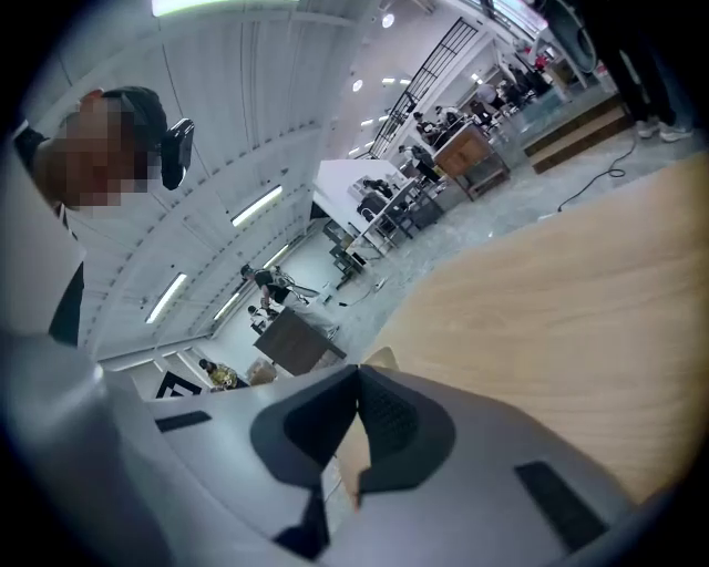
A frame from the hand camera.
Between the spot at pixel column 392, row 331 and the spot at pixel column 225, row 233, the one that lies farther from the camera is the spot at pixel column 225, row 233.
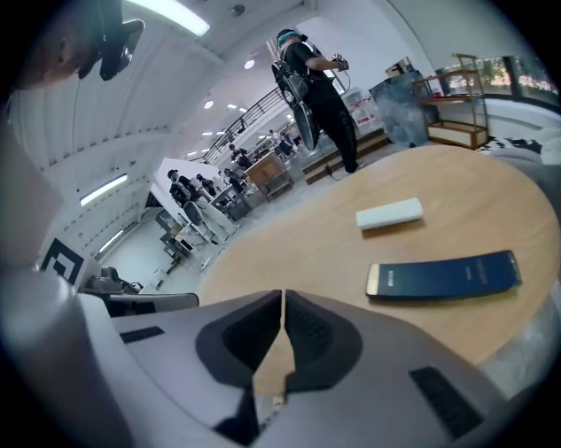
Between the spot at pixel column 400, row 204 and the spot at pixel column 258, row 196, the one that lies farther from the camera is the spot at pixel column 258, row 196.
